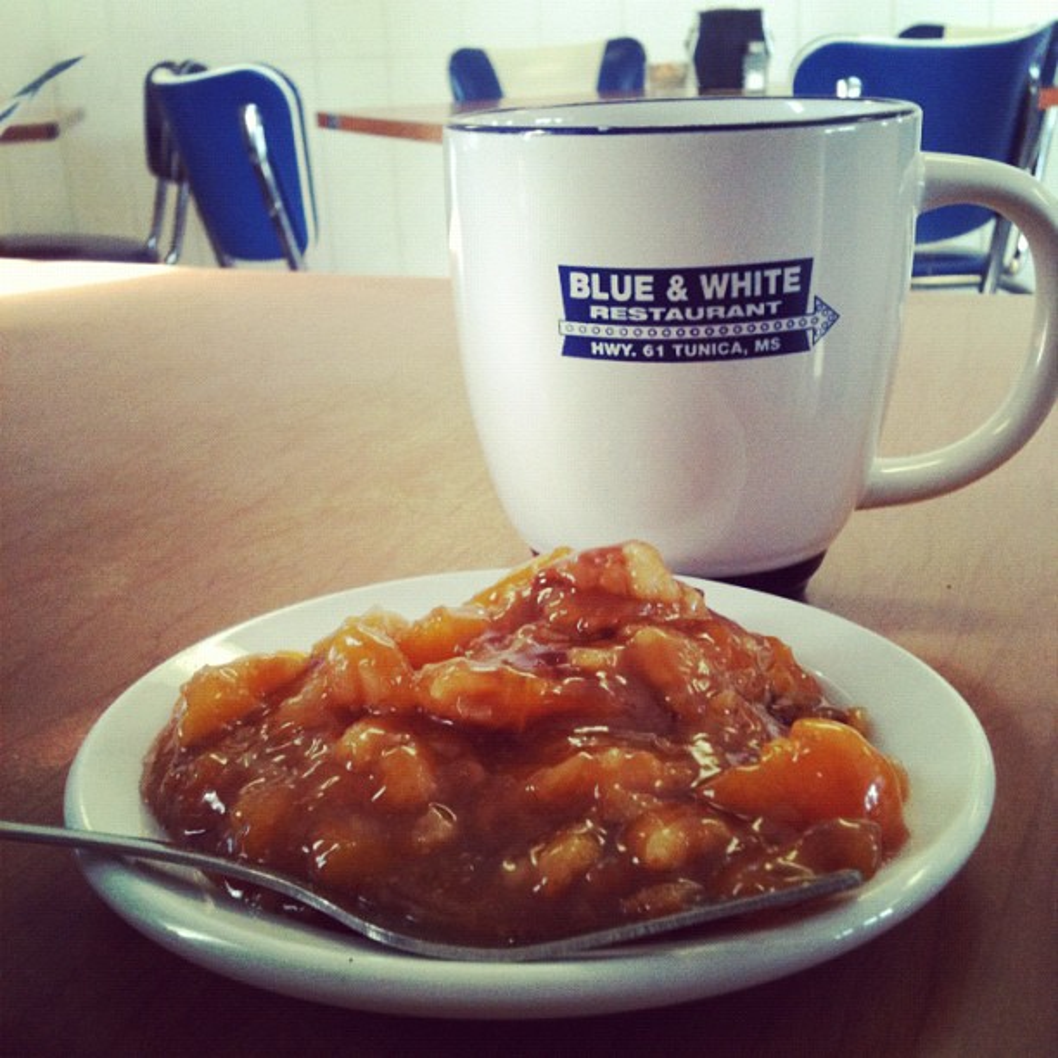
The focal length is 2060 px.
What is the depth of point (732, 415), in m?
0.424
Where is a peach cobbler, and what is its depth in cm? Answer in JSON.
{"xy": [528, 756], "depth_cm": 34.3}
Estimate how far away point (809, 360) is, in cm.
42.2
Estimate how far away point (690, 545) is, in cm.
44.2
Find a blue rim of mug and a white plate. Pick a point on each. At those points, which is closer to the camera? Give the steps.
Blue rim of mug: at (690, 127), depth ≈ 40.2 cm
White plate: at (543, 986), depth ≈ 29.9 cm
Depths: 29.9 < 40.2
Closer: white plate
